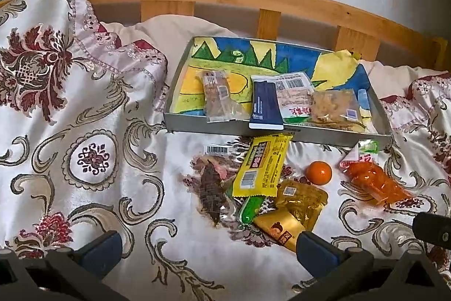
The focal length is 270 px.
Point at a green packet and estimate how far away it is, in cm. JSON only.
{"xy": [250, 210], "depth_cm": 28.6}
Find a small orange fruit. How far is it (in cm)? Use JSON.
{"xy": [318, 172], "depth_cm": 33.2}
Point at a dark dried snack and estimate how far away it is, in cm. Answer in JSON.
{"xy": [209, 186], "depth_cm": 31.4}
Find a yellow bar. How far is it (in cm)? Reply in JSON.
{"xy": [261, 167], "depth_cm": 31.4}
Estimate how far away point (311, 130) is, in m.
0.370
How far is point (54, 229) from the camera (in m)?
0.208
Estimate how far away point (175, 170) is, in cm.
33.3
